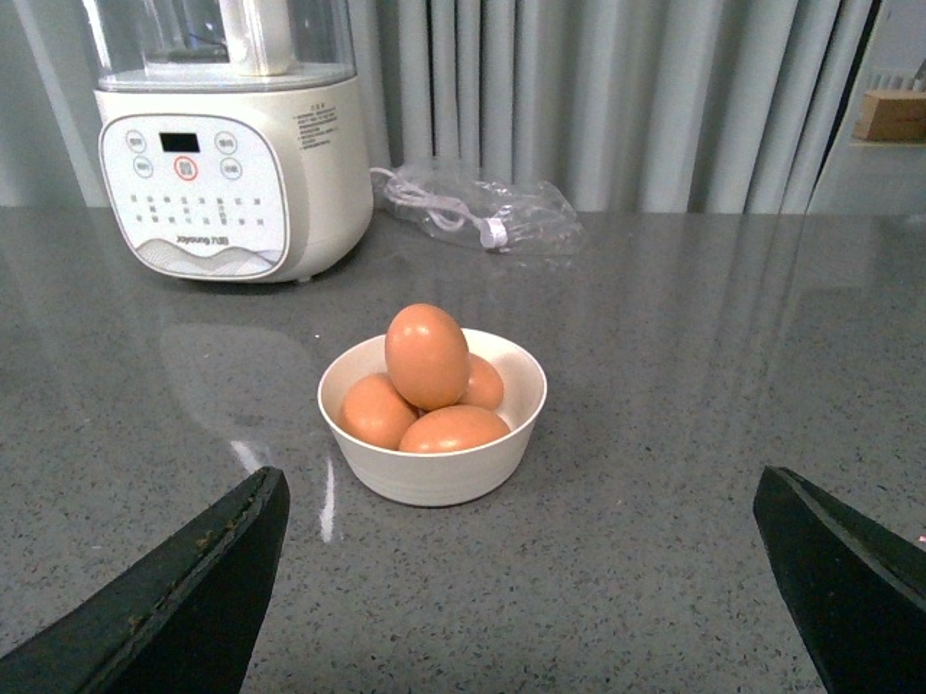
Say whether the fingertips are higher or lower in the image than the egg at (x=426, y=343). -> lower
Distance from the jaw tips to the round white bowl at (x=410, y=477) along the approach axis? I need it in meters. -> 0.129 m
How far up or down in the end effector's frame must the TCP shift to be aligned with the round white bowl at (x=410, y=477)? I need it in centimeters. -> down by 11.6 cm
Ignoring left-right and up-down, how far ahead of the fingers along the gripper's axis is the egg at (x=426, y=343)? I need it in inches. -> 6.7 in
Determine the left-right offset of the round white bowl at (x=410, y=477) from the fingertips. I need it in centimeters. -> left by 3.4 cm
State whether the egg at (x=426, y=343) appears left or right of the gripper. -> left
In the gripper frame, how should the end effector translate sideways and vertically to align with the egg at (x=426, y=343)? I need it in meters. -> left by 0.027 m, then down by 0.066 m
